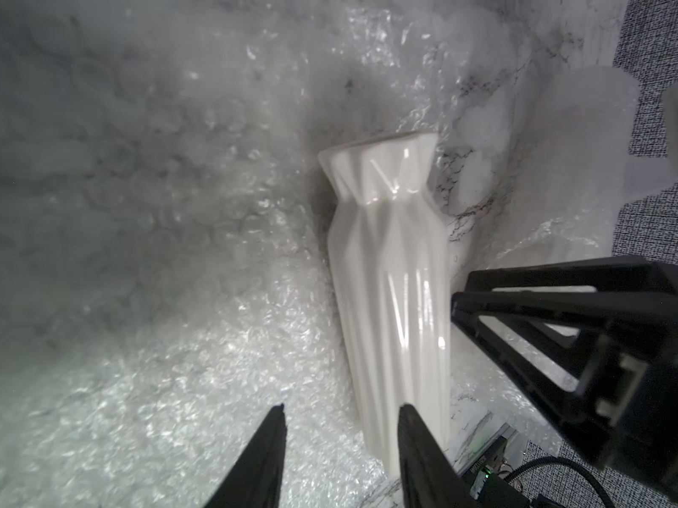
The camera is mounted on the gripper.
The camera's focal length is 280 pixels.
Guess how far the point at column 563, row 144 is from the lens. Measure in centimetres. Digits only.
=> 25
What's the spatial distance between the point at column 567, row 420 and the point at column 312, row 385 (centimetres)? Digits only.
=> 12
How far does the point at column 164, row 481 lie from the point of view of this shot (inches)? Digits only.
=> 5
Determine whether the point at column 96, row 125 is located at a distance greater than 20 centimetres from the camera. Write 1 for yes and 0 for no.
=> 0
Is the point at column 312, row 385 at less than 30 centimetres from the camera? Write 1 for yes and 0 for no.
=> 1
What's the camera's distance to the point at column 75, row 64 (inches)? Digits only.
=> 3
